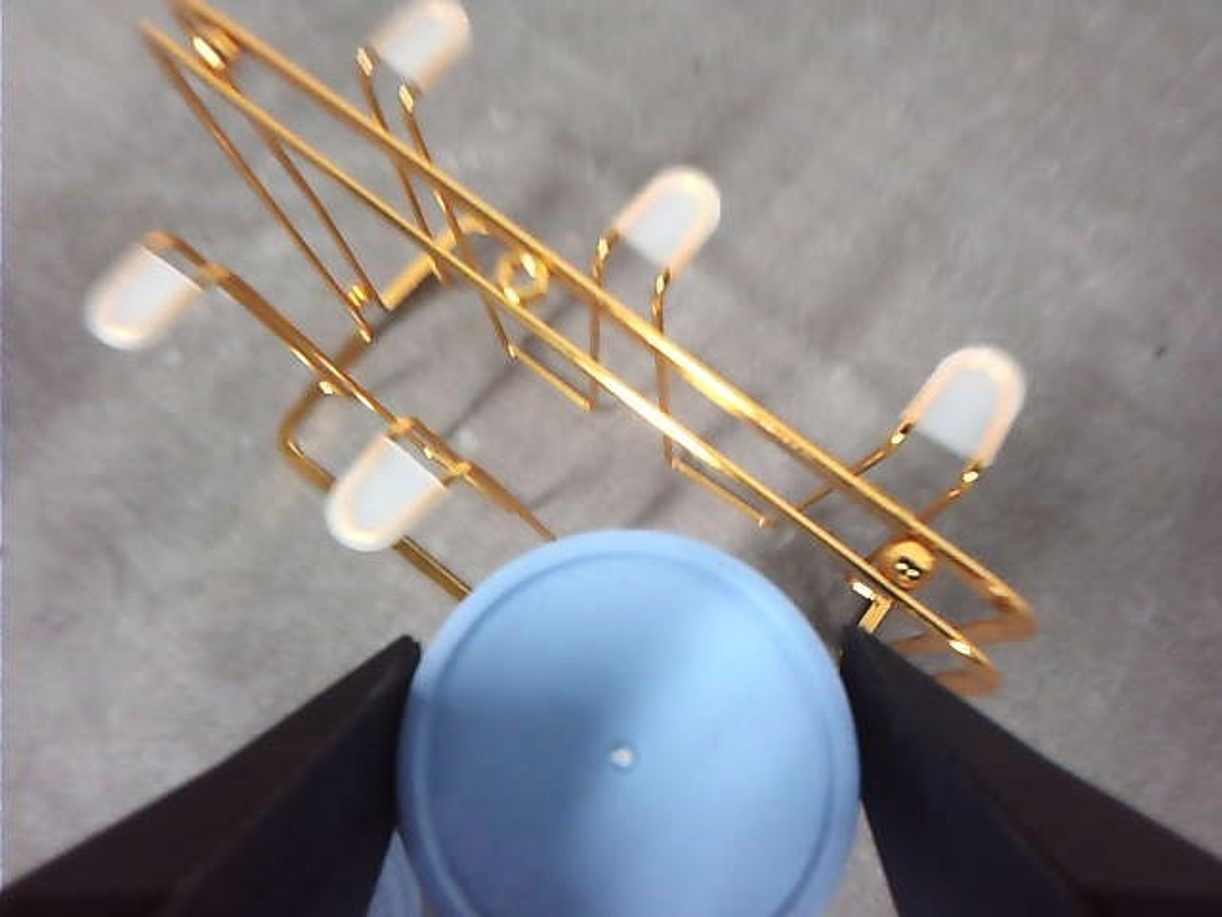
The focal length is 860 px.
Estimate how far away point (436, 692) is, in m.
0.107
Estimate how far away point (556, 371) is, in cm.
34.6
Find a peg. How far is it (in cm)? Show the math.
Pixel: (392, 490)
Edges: (343, 544), (416, 460)
Size in the image = √((416 − 343)² + (544 − 460)²) = 111 px
Actual size ≈ 2.3 cm
Depth = focal length × actual size / size in the image = 860 × 2.3 / 111 = 17.8 cm
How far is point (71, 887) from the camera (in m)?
0.068
